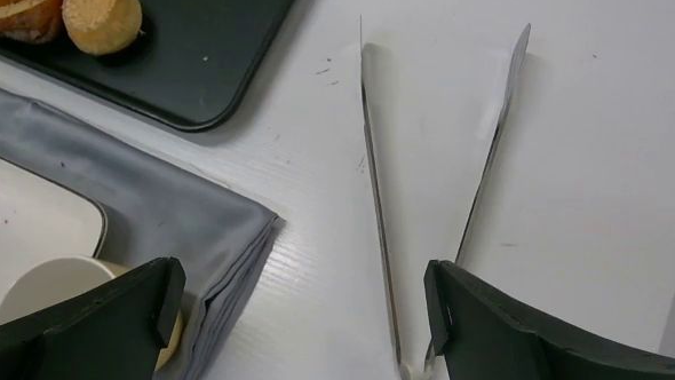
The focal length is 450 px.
Name the horizontal direction in the image that the white plate at (9, 220) should be moved to align with the gripper. Answer: right
The round bun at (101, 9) remains still. In the picture, must the white plate at (9, 220) travel down or up to get to it? Answer: up
Does shifting the gripper leftward increase its distance from the round bun? Answer: no
